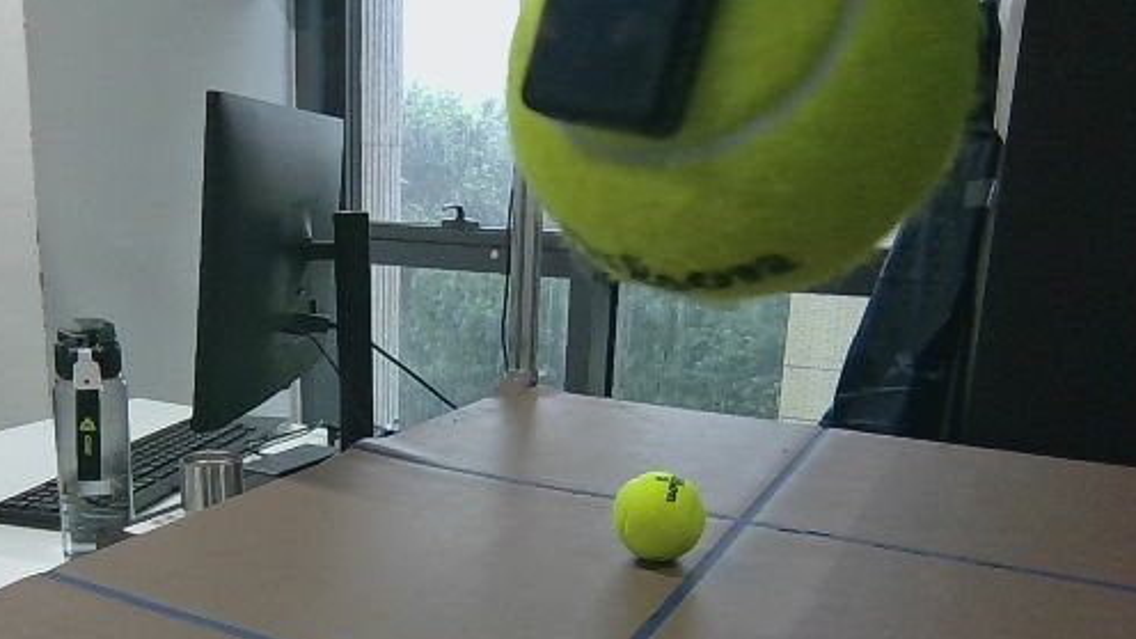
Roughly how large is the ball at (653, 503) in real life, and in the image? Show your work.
Real size ≈ 6.5 cm
Edge pixels: (639, 475), (679, 555)
Apparent size = √((679 - 639)² + (555 - 475)²) = 89 px
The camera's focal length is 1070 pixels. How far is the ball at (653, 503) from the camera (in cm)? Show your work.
Distance from the camera = focal length × real size / apparent size = 1070 × 6.5 / 89 = 78.1 cm
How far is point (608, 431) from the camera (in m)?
1.198
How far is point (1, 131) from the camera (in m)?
2.259
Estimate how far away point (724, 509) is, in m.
0.929
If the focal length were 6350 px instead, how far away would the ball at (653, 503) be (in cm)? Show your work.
Distance from the camera = focal length × real size / apparent size = 6350 × 6.5 / 89 = 463.8 cm
